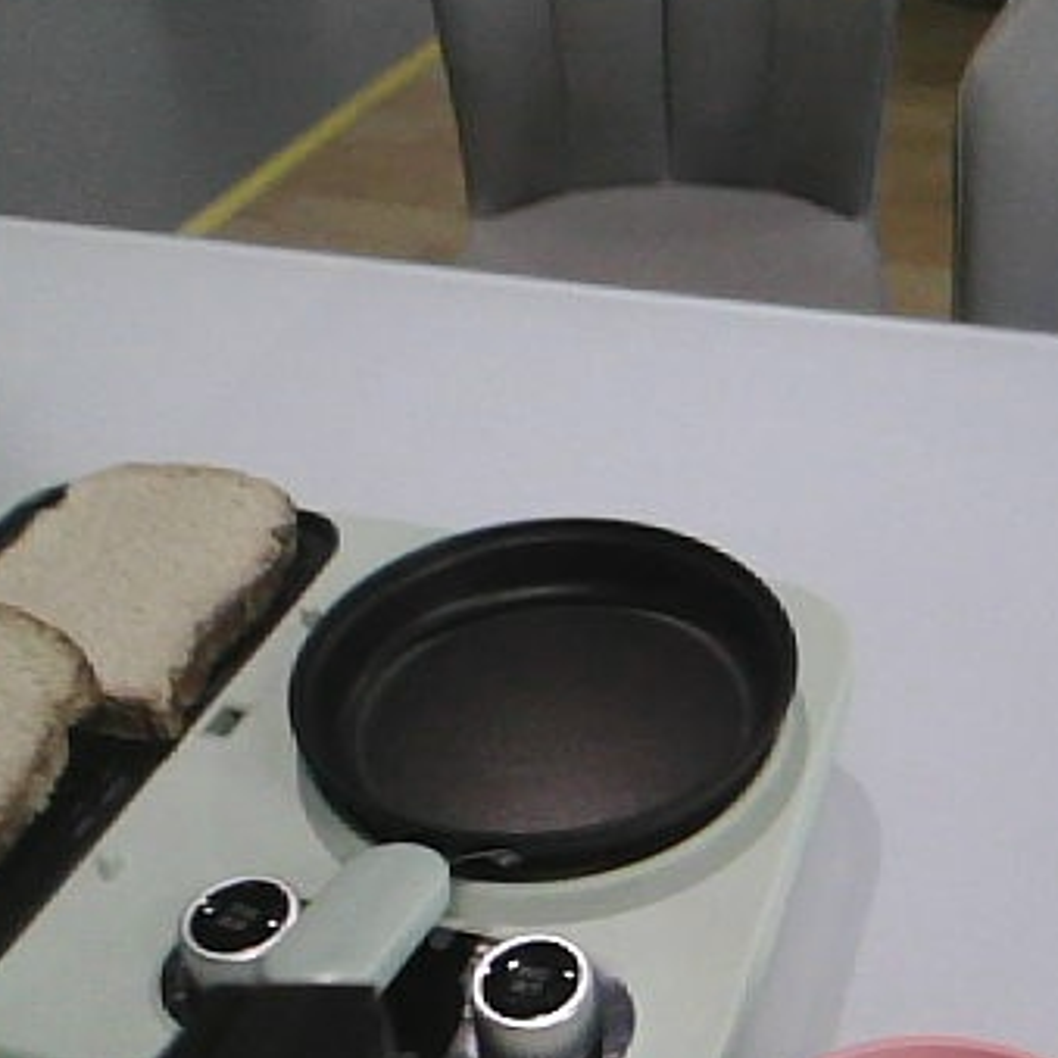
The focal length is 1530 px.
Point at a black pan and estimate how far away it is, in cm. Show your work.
Location: (538, 700)
Edges: (291, 699), (791, 699)
Span in pixels = 791 − 291 = 500 px
True span ≈ 15.8 cm
Distance = focal length × true span / span in pixels = 1530 × 15.8 / 500 = 48.3 cm
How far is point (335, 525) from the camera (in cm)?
59.5
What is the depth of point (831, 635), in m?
0.538
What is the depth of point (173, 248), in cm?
93.3
